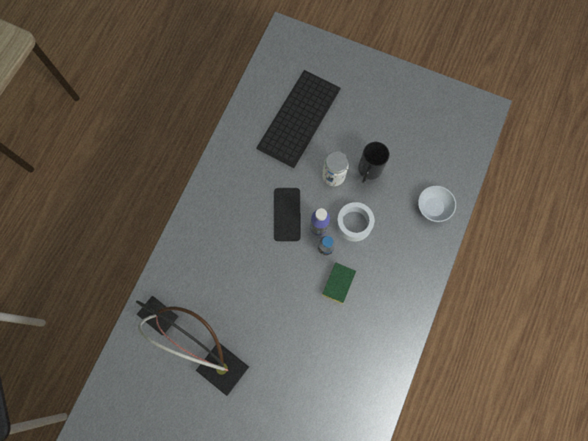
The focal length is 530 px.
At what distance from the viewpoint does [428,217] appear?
1529 mm

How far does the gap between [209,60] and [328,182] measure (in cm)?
121.3

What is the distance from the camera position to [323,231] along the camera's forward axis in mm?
1491

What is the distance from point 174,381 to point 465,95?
1.211 metres

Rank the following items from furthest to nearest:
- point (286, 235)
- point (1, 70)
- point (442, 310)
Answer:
point (442, 310) > point (1, 70) > point (286, 235)

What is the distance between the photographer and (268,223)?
1542mm

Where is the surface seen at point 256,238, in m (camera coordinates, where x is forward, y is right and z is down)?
(1.530, -0.107, 0.052)

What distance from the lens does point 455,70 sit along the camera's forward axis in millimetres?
2448

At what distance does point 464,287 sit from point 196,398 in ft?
4.116

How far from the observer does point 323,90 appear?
5.363ft

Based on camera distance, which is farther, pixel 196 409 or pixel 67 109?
pixel 67 109

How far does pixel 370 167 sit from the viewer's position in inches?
58.50

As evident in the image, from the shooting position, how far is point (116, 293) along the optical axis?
217.5 cm

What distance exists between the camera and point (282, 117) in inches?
63.43

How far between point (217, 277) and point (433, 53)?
5.272 ft

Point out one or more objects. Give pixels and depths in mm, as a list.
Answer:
- sponge (339, 283): 1470 mm
- jar (335, 168): 1461 mm
- phone (287, 214): 1540 mm
- mug (375, 157): 1591 mm

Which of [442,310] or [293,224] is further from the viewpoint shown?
[442,310]

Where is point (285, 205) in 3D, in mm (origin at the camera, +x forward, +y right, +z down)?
(1548, -25, -44)
